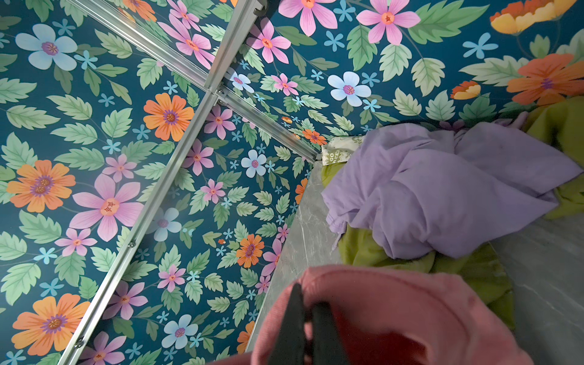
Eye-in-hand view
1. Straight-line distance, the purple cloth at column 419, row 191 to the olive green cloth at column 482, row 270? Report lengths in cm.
About 12.6 cm, straight-line.
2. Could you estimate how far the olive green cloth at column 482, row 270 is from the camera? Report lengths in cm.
Roughly 26.5 cm from the viewpoint.
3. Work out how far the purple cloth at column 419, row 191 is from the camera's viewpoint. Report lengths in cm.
Approximately 26.5 cm.
